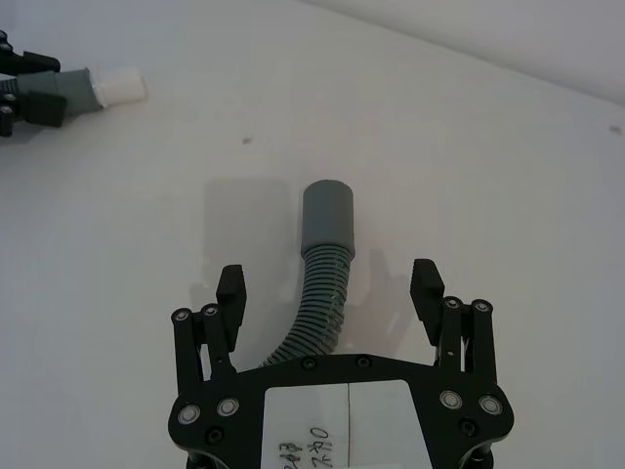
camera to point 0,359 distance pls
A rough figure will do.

16 centimetres

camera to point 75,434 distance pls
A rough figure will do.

15 centimetres

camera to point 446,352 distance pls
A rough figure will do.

13 centimetres

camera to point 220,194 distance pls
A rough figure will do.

21 centimetres

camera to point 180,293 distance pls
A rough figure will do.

18 centimetres

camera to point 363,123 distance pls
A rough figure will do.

24 centimetres

